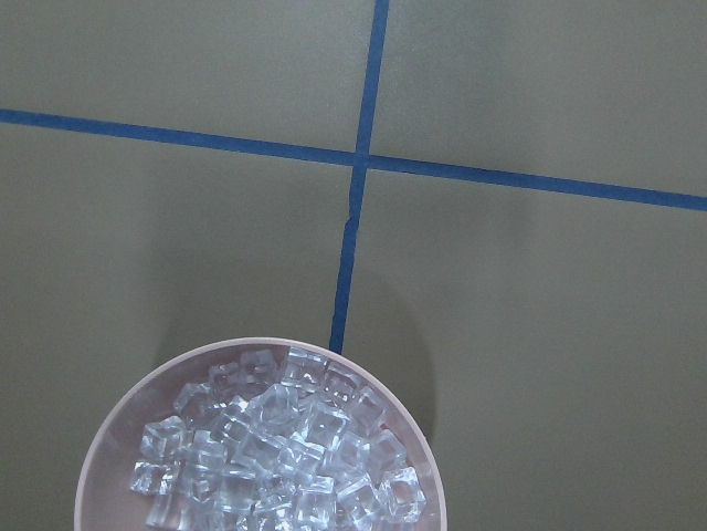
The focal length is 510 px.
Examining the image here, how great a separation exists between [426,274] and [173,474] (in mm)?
214

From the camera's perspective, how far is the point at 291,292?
373 mm

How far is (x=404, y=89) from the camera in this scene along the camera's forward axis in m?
0.38

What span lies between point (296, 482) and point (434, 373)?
12.3 cm

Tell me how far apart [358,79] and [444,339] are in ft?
0.66

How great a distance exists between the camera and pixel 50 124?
378 millimetres

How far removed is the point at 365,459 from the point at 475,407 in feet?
0.34

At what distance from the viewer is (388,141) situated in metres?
0.38

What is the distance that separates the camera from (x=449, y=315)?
0.37m

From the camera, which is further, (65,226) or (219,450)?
(65,226)

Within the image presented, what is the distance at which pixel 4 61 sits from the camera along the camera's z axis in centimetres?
38.0

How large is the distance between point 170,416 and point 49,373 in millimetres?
119

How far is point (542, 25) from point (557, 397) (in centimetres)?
27.1

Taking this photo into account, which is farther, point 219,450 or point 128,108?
point 128,108

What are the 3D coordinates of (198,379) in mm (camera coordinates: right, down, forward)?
(-100, 74, 325)

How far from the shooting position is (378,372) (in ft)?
1.22

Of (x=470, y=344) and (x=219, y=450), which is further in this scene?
(x=470, y=344)

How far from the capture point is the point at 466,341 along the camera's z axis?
0.37 meters

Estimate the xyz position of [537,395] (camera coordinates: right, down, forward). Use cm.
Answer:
(13.2, 9.5, 37.0)

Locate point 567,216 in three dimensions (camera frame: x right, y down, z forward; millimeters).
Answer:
(154, -35, 372)

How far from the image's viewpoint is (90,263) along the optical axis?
37.6 cm
